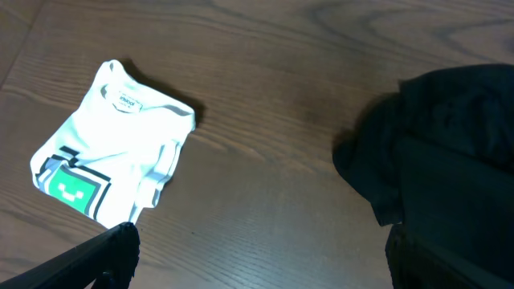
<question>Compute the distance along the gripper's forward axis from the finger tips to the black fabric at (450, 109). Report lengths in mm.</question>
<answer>253 mm</answer>
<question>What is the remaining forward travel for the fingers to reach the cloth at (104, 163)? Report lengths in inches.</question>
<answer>10 in</answer>
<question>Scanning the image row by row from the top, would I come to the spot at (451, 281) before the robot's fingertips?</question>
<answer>No</answer>
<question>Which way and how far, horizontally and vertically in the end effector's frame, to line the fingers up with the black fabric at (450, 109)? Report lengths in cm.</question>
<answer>25 cm to the right, 4 cm down</answer>
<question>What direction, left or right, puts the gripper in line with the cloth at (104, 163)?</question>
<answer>Left</answer>
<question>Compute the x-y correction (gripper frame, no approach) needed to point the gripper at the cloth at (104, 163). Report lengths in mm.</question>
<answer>218 mm to the left, 113 mm down</answer>
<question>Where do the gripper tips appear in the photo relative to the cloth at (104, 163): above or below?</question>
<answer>Below</answer>
